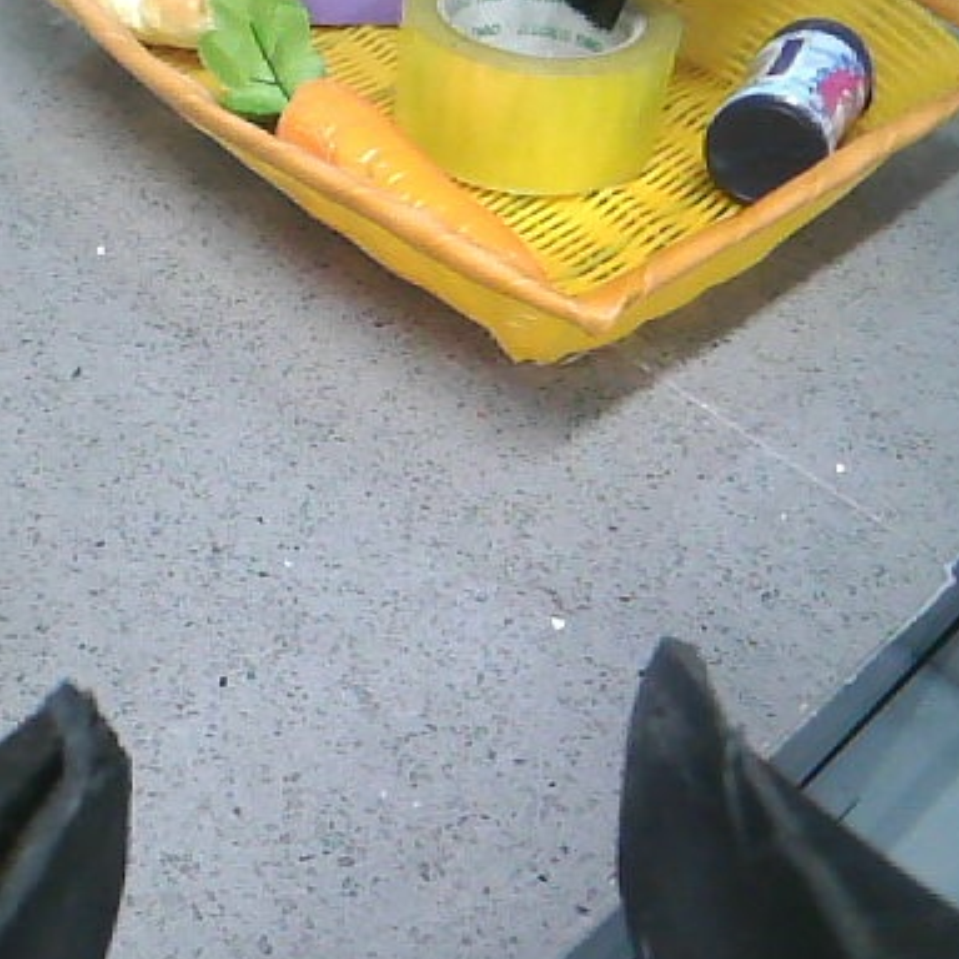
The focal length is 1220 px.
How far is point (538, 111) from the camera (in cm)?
45.8
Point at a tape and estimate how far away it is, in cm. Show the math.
Position in the image: (528, 98)
Opposite edges: (400, 62), (660, 99)
Span in pixels = √((660 − 400)² + (99 − 62)²) = 263 px
True span ≈ 10.2 cm
Distance = focal length × true span ÷ span in pixels = 1220 × 10.2 ÷ 263 = 47.3 cm
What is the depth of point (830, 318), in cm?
45.3
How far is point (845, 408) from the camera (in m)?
0.42
